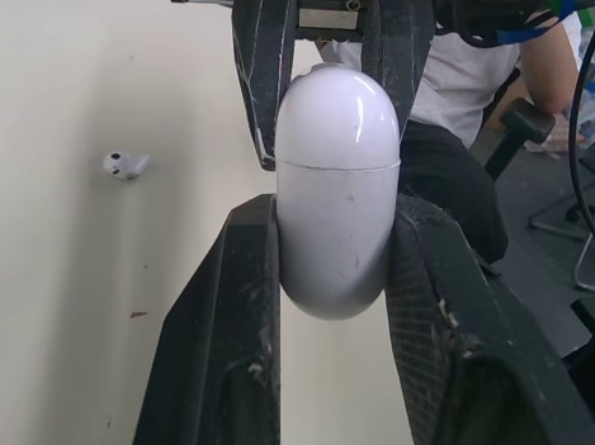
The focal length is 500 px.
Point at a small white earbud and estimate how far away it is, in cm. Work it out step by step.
Position in the image: (118, 162)
Opposite edges: (103, 162), (143, 168)
Apparent span = √((143 - 103)² + (168 - 162)²) = 40 px
True span ≈ 2.1 cm
Depth = focal length × true span / apparent span = 500 × 2.1 / 40 = 26.2 cm
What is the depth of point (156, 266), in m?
0.227
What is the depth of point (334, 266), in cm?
8.0
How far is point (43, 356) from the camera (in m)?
0.174
